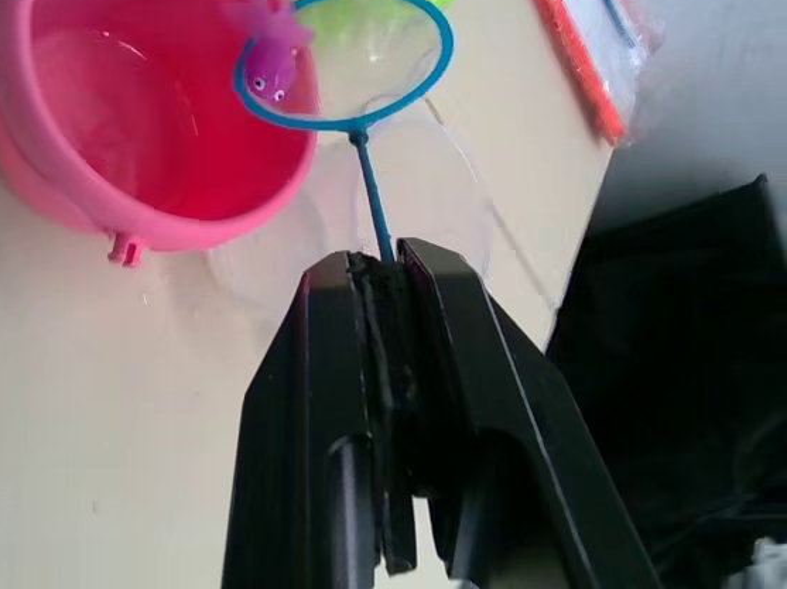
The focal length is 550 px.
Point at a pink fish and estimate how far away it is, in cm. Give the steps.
Pixel: (276, 31)
Opposite edges: (250, 49), (312, 31)
Apparent size = √((312 - 250)² + (49 - 31)²) = 65 px
Physical size ≈ 2.3 cm
Depth = focal length · physical size / apparent size = 550 · 2.3 / 65 = 19.5 cm
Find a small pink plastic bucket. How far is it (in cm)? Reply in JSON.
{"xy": [123, 133], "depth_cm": 23.4}
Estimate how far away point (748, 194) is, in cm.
77.2
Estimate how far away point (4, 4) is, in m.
0.144
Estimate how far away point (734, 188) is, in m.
0.834
